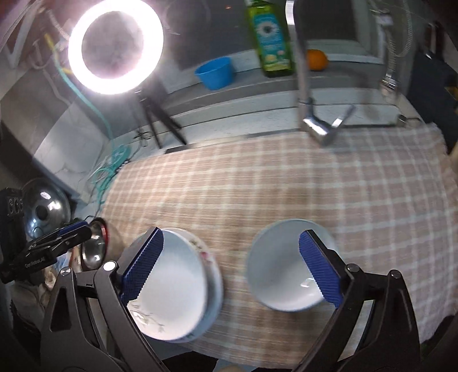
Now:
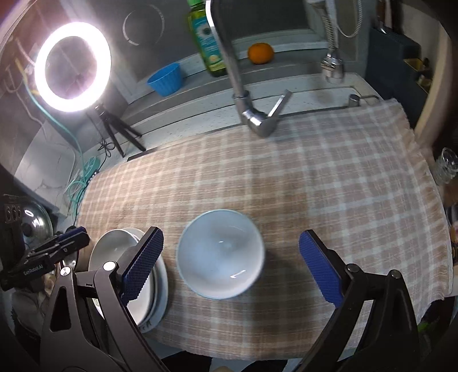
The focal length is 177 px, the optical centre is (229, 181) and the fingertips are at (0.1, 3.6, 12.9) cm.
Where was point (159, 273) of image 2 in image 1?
[212, 281]
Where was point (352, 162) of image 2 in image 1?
[400, 181]
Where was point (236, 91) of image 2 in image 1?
[302, 97]
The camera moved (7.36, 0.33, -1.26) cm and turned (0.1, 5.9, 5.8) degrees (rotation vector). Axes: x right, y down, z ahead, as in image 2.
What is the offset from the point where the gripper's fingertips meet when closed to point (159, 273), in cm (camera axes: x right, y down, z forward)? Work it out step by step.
Same point in image 1: (212, 281)
Lens distortion: too large to triangulate
Estimated depth ≈ 22.3 cm
Right of the camera ≈ -10.5 cm
Down from the camera ≈ 13.8 cm
Offset = (right, down, depth) − fingertips = (-10.5, 13.8, 22.3) − (0.1, 3.6, 12.9) = (-10.6, 10.2, 9.4) cm
Is that point where the fingertips would close? no
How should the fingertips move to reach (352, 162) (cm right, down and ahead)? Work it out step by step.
Same point in image 1: (400, 181)
Lens distortion: too large to triangulate
Estimated depth ≈ 24.3 cm
Right of the camera ≈ 20.6 cm
Down from the camera ≈ -3.2 cm
Offset = (right, down, depth) − fingertips = (20.6, -3.2, 24.3) − (0.1, 3.6, 12.9) = (20.5, -6.8, 11.4) cm
Is that point where the fingertips would close? no
